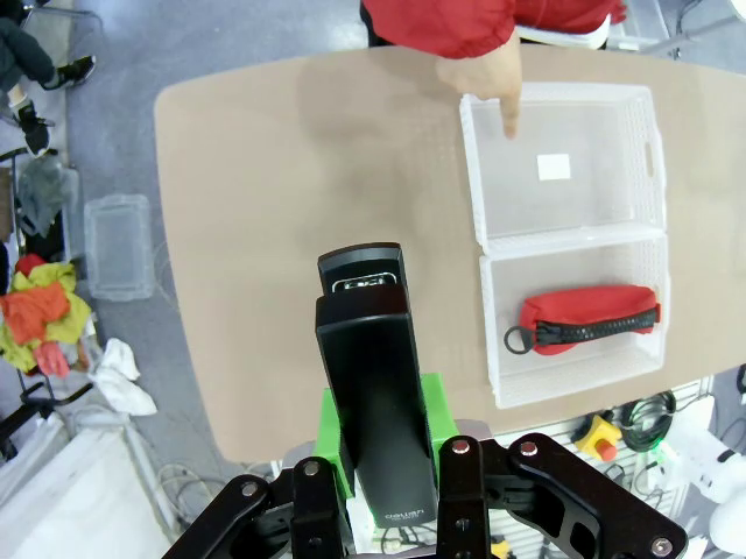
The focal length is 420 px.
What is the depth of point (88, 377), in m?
1.405
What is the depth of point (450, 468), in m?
0.099
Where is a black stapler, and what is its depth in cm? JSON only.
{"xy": [375, 386], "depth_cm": 12.1}
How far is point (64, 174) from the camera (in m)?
1.183
